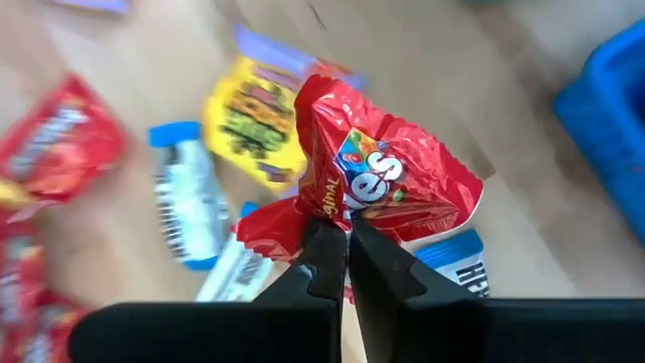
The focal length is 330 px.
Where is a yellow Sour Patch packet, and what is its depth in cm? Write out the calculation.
Position in the image: (249, 117)
Edges: (236, 163), (294, 76)
Size in pixels = sqrt((294 - 236)**2 + (163 - 76)**2) = 105 px
Real size ~ 5.6 cm
Distance from the camera = focal length * real size / size in pixels = 330 * 5.6 / 105 = 17.6 cm
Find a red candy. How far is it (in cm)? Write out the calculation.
Position in the image: (63, 144)
Edges: (22, 183), (104, 108)
Size in pixels = sqrt((104 - 22)**2 + (183 - 108)**2) = 111 px
Real size ~ 6.5 cm
Distance from the camera = focal length * real size / size in pixels = 330 * 6.5 / 111 = 19.3 cm
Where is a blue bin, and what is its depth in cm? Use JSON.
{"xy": [601, 101], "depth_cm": 11.0}
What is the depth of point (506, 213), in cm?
16.9
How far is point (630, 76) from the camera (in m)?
0.15
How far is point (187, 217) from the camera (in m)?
0.18
